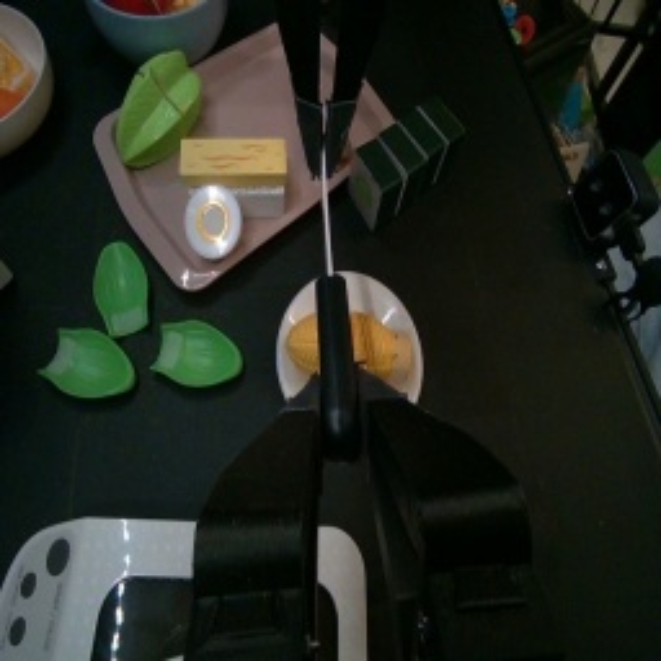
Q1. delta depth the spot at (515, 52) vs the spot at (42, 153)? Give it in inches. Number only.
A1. 4

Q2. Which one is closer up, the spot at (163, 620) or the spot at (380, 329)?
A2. spot at (163, 620)

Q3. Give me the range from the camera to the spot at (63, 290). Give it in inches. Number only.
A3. 11

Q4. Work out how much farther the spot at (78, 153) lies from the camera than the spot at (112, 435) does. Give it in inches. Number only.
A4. 3

